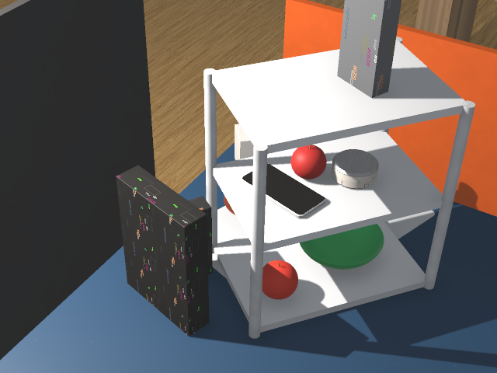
Work out how far the phone at (x=288, y=193) is from the camera's viewpoint. Reply in plain English. It's 141 cm away.
How far does the camera sit from the spot at (x=286, y=205)? Reply in plain English. 139 cm from the camera.
distance camera the can at (x=355, y=169)
Reply in plain English. Maybe 143 cm.
